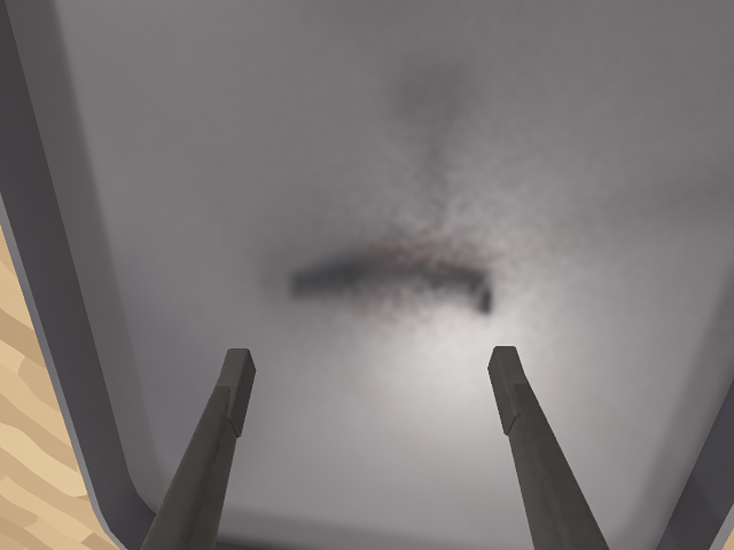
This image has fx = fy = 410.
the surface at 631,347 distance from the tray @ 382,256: 8.8 cm
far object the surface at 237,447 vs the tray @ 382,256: the surface at 237,447
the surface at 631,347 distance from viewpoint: 13.7 cm
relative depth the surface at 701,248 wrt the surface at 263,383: -4.2 cm
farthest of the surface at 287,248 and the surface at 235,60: the surface at 287,248
